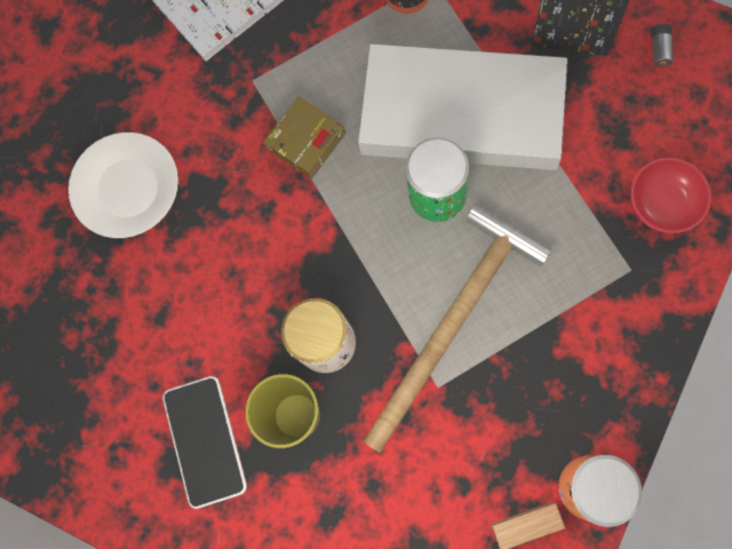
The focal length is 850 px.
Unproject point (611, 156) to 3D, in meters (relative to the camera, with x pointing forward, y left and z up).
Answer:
(1.080, -0.317, 0.153)

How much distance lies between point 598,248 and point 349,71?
0.405 m

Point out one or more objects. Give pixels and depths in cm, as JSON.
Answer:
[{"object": "hammer", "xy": [456, 316], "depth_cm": 102.6}, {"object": "box", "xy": [304, 137], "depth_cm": 109.1}, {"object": "can", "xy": [318, 335], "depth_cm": 95.1}]

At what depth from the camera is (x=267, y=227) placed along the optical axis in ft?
3.608

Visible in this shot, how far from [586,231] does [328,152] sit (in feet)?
1.134

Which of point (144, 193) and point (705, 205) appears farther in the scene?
point (144, 193)

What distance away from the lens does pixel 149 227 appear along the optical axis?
1.093m

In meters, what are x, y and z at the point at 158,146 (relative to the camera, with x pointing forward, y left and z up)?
(1.117, 0.271, 0.167)

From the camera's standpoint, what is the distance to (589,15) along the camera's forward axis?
1.024 meters

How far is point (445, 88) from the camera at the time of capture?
1.072 metres

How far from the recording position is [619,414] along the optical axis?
3.310ft

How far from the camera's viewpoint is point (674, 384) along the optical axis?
1.011m

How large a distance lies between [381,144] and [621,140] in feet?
1.025

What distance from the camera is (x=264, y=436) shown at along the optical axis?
3.145 feet

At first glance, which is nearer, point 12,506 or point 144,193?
point 144,193

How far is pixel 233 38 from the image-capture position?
3.811ft

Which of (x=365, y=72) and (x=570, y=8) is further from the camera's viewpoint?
(x=365, y=72)

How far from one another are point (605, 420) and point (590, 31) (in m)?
0.486
